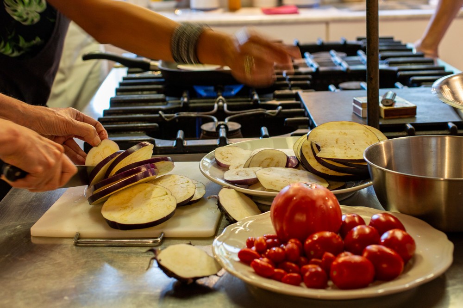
[INFO] further back: the burner ring at column 213, row 128 or the large red tomato at column 305, row 211: The burner ring
[INFO] measured depth of pixel column 185, row 227: 1120 mm
[INFO] depth margin the frying pan at column 169, row 70 over the eggplant slice at column 185, row 262: 913 mm
[INFO] pixel column 153, row 65 vs the plate of tomato at column 409, row 279 farther: Pixel column 153, row 65
